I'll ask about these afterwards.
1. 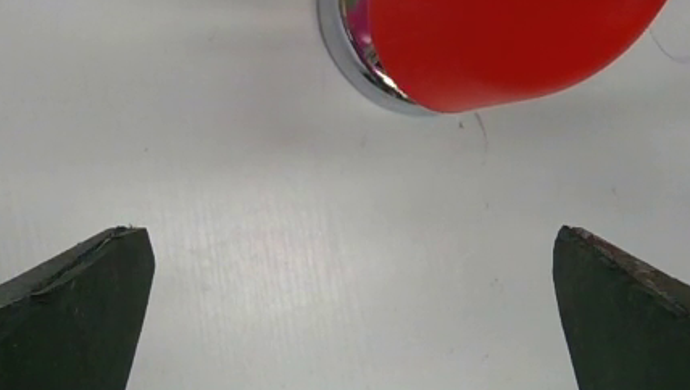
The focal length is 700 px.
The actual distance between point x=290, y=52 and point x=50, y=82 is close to 15.1 centimeters.
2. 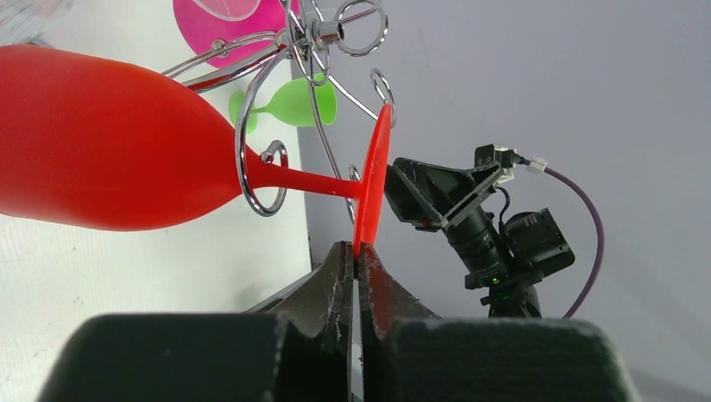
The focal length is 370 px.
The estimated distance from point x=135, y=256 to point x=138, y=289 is 4.1 centimeters.
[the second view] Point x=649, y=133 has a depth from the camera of 68.4 centimeters.
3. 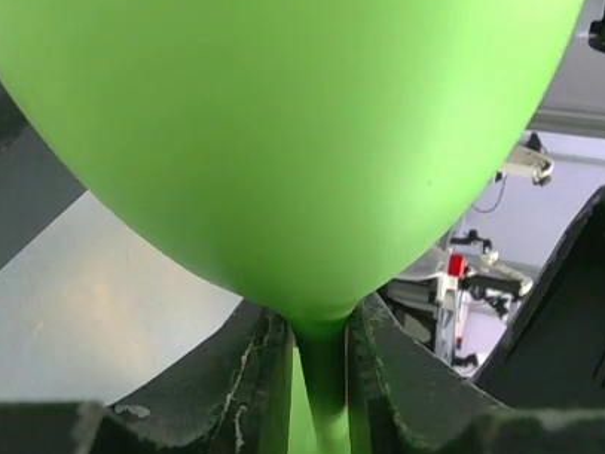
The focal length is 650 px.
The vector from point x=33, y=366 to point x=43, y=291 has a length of 5.3 centimeters.
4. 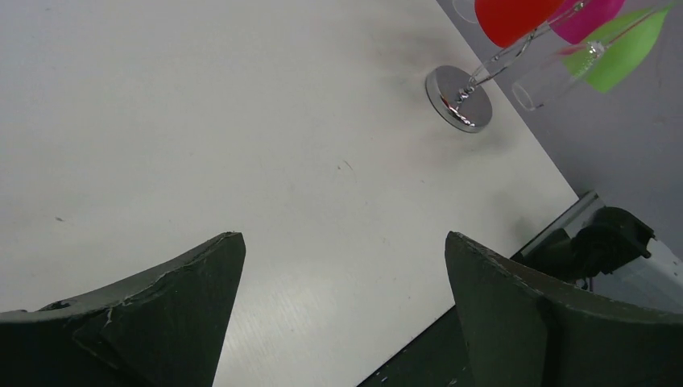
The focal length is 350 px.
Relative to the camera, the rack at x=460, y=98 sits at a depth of 65.2 centimeters.
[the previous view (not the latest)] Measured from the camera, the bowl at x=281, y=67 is 7.2 centimeters away.
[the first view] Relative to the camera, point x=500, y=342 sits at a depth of 49.6 centimeters.
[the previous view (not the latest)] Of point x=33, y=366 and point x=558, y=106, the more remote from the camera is point x=558, y=106.
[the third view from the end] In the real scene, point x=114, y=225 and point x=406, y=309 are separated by 12.6 centimeters, point to point.
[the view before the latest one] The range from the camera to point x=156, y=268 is 58.4 centimeters.
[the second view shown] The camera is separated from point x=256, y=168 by 15.7 centimeters.
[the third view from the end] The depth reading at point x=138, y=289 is 44.8 centimeters.
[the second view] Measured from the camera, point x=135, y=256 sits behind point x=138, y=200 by 30.9 centimeters.
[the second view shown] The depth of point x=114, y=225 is 14.3 centimeters.
